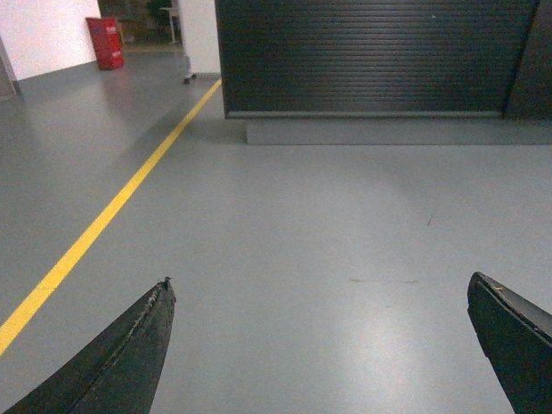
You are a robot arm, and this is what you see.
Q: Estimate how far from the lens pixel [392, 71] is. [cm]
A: 163.3 centimetres
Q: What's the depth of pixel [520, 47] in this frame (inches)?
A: 60.7 inches
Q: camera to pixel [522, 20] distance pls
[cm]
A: 148.8 centimetres
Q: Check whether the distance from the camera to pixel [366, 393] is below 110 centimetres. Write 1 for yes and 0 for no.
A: 1
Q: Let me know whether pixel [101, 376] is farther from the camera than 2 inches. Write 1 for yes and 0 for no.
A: 1
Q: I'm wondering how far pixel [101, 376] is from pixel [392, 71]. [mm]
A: 1786 millimetres
